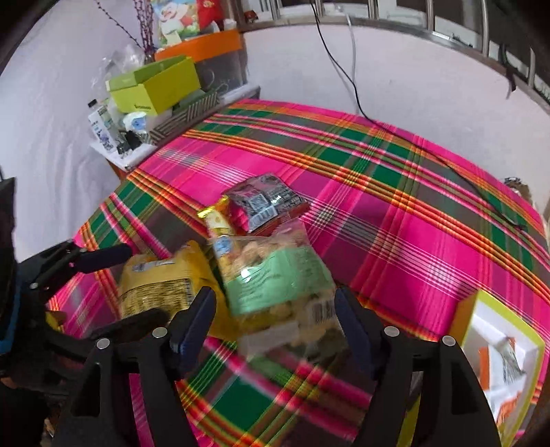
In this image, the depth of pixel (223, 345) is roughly 5.8 in.
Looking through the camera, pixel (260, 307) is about 4.9 in away.
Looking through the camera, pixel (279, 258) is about 5.2 in away.
